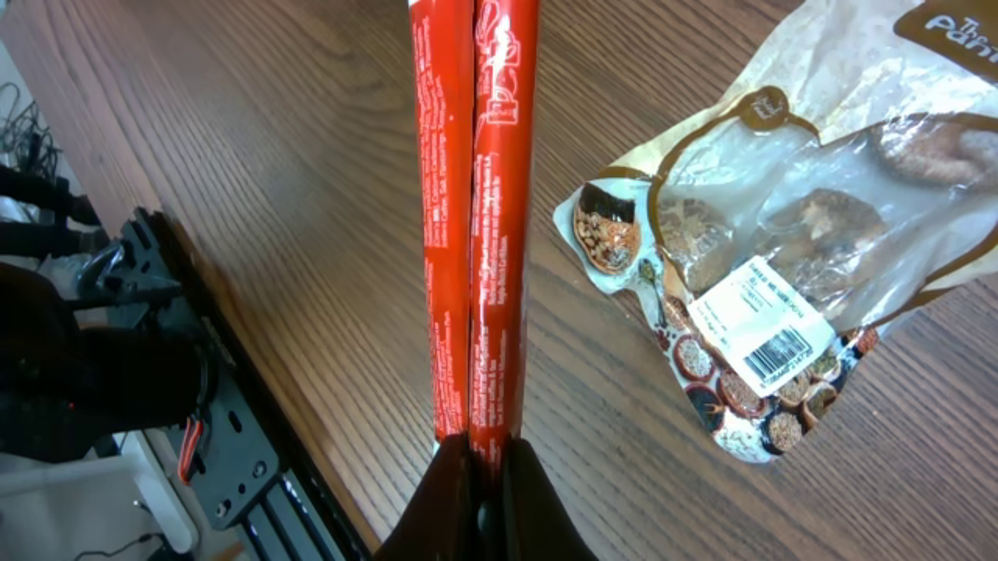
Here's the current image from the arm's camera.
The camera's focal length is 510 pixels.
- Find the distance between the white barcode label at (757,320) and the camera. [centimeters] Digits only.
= 20.9
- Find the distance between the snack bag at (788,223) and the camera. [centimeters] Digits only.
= 21.7
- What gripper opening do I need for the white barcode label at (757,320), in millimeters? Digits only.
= 46
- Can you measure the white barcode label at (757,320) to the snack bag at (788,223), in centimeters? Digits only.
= 4.6
